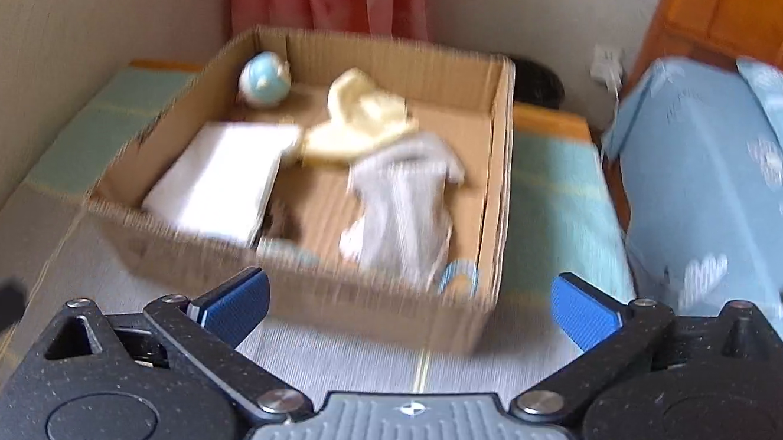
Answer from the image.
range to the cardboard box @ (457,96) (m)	0.414
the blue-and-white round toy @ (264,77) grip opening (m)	0.051
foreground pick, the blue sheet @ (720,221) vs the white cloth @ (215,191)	white cloth
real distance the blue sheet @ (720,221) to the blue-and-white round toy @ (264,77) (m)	0.688
